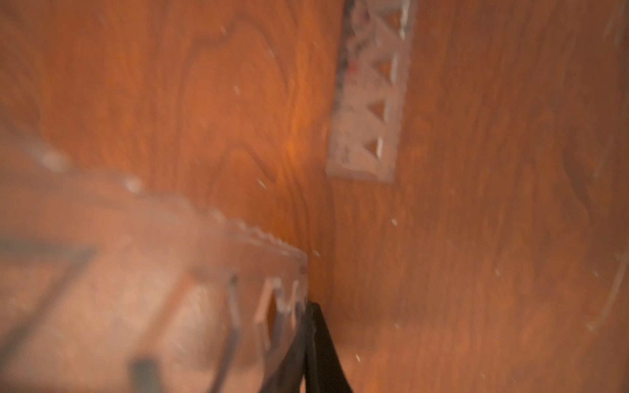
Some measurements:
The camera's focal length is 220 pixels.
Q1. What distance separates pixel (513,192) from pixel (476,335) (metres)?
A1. About 0.071 metres, straight-line.

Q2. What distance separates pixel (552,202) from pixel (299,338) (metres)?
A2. About 0.142 metres, straight-line.

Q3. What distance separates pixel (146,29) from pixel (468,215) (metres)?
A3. About 0.153 metres, straight-line.

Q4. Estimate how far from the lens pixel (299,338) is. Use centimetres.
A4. The camera is 7.7 centimetres from pixel (299,338).

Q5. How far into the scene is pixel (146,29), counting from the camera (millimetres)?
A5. Around 79 millimetres.

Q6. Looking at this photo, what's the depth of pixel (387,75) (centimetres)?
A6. It's about 9.4 centimetres away.

